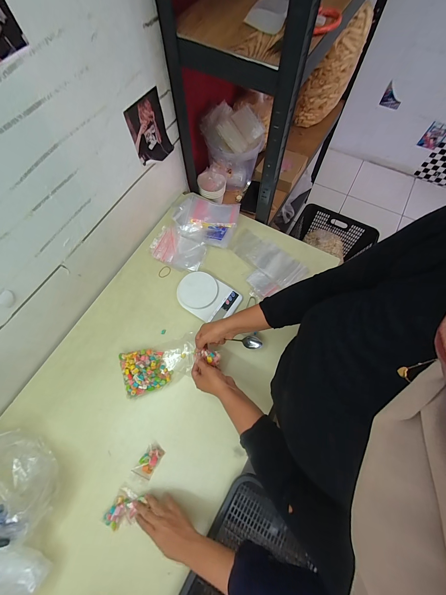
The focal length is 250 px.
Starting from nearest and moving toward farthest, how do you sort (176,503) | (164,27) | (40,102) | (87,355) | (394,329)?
(394,329), (40,102), (164,27), (176,503), (87,355)

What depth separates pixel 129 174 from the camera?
0.643 meters

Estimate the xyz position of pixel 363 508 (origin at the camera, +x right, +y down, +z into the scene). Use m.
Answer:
(0.111, 0.167, 0.195)

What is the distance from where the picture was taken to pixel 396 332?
240 millimetres

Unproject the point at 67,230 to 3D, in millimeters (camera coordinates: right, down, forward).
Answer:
(-361, -154, 571)

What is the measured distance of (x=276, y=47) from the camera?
0.456 meters

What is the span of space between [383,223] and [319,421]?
77.23 inches

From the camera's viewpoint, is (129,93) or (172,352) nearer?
(129,93)

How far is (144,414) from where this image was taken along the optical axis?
25.44 inches

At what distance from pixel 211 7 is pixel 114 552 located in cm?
122.8

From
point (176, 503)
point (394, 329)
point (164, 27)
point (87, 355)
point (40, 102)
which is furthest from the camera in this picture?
point (87, 355)

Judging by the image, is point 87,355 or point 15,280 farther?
point 87,355

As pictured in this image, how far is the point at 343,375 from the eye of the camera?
27.2cm

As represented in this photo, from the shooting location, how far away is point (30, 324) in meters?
0.604

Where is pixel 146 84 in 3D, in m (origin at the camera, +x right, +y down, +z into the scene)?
(-0.172, -0.481, 0.555)

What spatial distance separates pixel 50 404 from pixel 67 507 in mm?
244

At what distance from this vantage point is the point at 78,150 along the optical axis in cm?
49.9

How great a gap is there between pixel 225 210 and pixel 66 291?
0.549 metres

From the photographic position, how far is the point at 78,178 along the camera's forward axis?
0.530 metres

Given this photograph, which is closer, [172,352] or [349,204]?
[172,352]

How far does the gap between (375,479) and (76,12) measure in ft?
2.316

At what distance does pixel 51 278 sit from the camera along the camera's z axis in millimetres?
596

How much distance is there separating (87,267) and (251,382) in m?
0.550
